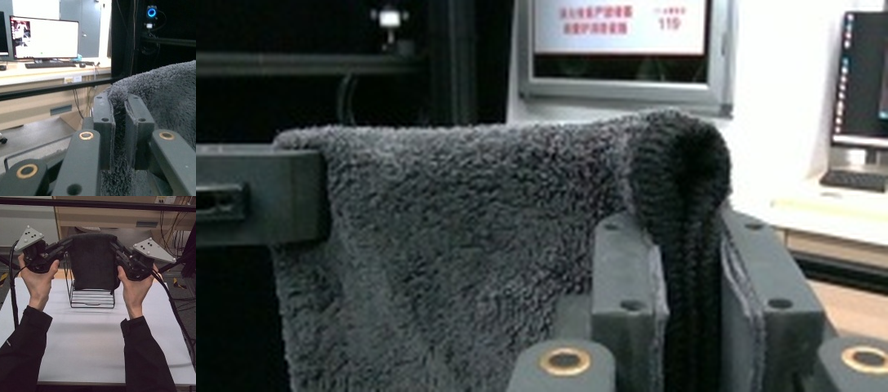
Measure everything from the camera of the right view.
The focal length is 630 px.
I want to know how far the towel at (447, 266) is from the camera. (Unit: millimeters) 160
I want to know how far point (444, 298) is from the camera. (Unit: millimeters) 160
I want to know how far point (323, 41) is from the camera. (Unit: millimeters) 1417
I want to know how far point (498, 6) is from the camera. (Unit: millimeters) 1542
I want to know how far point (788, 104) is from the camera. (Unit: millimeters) 1436
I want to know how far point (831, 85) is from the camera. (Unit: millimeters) 1602
